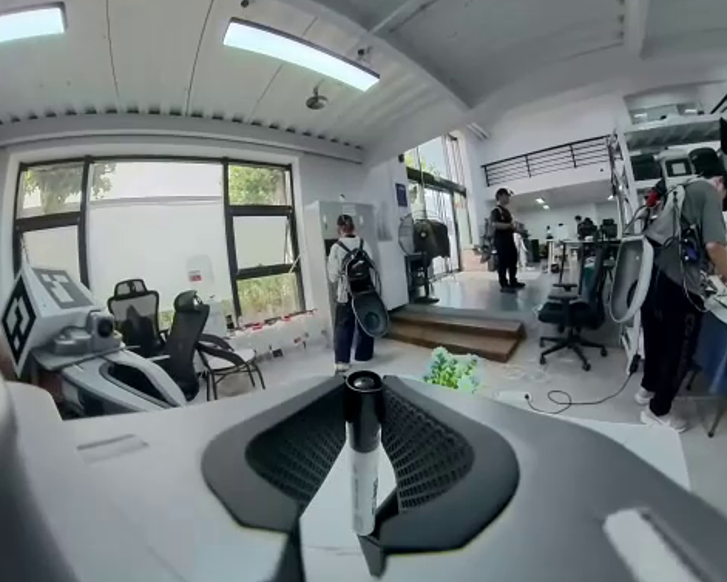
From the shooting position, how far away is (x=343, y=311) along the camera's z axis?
2190 millimetres

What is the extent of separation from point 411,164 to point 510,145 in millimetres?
2800

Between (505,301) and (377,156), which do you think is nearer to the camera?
(505,301)

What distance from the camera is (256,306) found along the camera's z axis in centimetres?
295.2

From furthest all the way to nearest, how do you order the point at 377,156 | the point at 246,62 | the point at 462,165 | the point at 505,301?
the point at 462,165
the point at 377,156
the point at 505,301
the point at 246,62

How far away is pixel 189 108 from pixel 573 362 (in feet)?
14.799

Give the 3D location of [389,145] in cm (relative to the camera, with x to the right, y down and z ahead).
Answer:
(39.9, -220.5, 311.5)

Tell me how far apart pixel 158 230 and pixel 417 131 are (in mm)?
3525

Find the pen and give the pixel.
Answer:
[363, 459]

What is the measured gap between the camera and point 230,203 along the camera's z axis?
2.604m

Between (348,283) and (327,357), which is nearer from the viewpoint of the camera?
(348,283)

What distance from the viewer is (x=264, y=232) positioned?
2.942m

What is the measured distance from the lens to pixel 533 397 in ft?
4.590

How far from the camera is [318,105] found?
5.396 ft

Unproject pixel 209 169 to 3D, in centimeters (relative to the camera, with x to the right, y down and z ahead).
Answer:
(-197.9, -150.0, 238.9)

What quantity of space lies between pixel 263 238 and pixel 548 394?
3.454 meters

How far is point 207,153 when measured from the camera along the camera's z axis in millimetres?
2248

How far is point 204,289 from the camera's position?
80.86 inches
